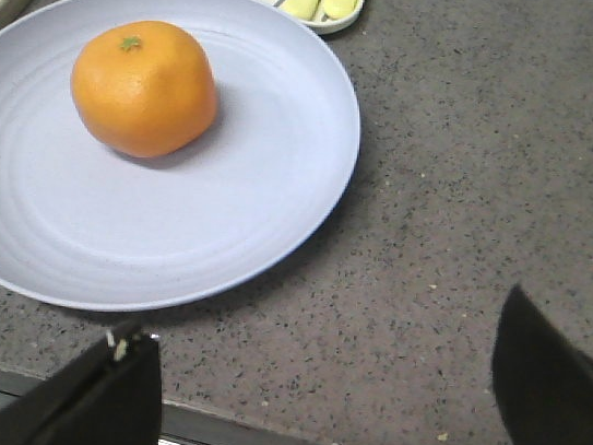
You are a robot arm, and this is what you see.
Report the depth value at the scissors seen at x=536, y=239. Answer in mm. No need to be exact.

scissors not visible

please estimate depth for pixel x=479, y=48
Answer in mm. No need to be exact.

372

Which of these two is further from the camera: pixel x=32, y=438, pixel x=394, y=430?

pixel x=394, y=430

Check whether the camera can see a grey speckled stone counter. Reply YES or NO.

YES

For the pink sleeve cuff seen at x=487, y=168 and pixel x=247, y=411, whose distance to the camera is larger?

not in this picture

